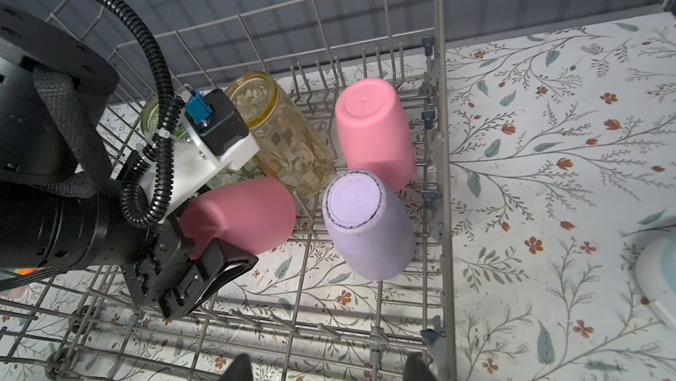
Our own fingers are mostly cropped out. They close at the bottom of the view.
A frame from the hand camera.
To line up with the pink cup at (x=369, y=109), the gripper must shift right.
Looking down the gripper's axis, the fingertips are behind the pink cup at (x=369, y=109) by 22 centimetres.
